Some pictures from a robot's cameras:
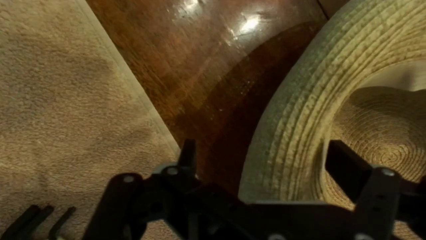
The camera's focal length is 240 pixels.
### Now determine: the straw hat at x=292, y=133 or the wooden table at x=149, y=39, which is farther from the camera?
the wooden table

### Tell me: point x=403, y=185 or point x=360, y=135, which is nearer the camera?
point x=403, y=185

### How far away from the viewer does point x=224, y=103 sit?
9.0 inches

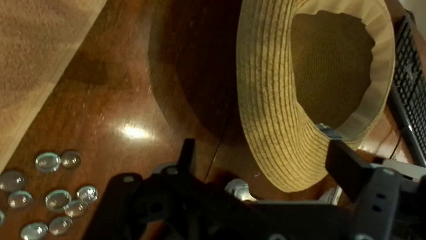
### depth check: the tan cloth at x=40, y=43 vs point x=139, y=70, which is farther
point x=139, y=70

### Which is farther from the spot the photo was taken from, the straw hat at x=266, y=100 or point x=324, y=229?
the straw hat at x=266, y=100

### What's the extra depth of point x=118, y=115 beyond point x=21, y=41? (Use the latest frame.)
2.2 inches

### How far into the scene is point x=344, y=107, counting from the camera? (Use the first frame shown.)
9.7 inches

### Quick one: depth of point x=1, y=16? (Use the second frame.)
7.5 inches

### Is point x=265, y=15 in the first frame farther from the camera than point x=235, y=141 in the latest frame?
no

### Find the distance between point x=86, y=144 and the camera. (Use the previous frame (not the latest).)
7.9 inches

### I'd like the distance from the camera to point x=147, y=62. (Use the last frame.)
10.2 inches

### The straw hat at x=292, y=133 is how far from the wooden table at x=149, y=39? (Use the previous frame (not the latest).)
5.7 inches

